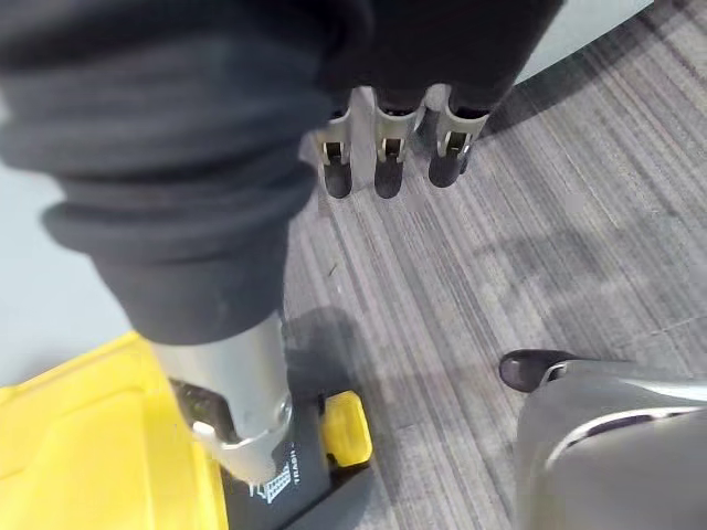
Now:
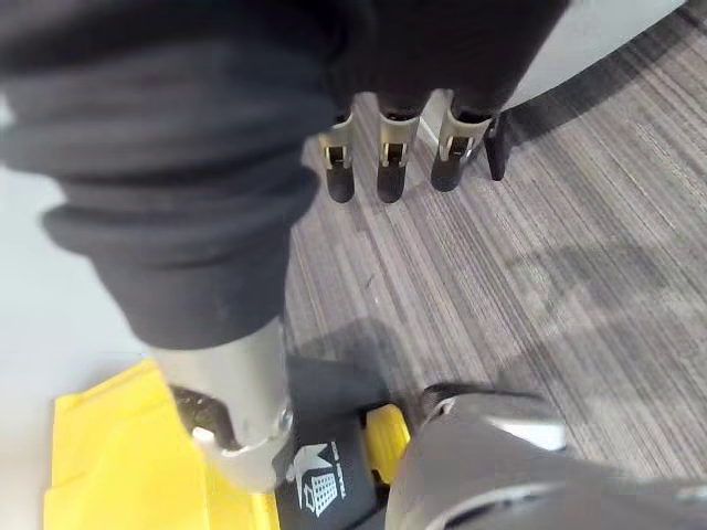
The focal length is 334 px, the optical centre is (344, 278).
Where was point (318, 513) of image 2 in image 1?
[270, 500]
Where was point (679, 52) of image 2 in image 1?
[636, 57]
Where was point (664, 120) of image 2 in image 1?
[617, 124]
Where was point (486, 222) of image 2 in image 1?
[447, 215]
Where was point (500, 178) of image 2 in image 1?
[463, 171]
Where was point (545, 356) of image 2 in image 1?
[495, 345]
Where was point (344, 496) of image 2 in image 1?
[297, 481]
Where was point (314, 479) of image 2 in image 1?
hidden
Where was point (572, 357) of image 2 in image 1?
[519, 347]
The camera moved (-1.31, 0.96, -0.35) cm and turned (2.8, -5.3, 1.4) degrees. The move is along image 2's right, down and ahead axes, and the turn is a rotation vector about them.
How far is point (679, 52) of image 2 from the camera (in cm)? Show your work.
Match in image 1: (636, 57)
Lens distortion: too large to triangulate
Estimated depth ≈ 54.4 cm
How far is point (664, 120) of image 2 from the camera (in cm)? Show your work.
Match in image 1: (617, 124)
Lens distortion: small
Corrected for the turn = (617, 124) rotated by (-2.8, 5.3, -1.4) degrees = (662, 124)
Parallax in y = 124 - 120 = 4 px, too small to triangulate
Estimated depth ≈ 53.6 cm
